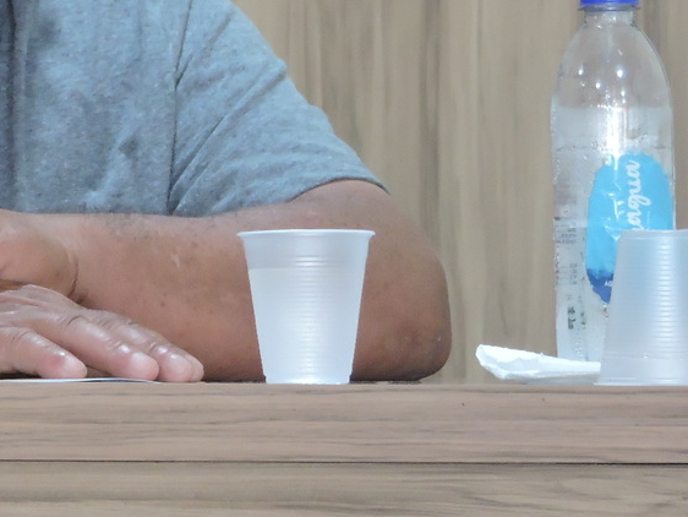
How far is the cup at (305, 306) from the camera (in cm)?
479.0
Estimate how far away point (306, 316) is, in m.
4.755
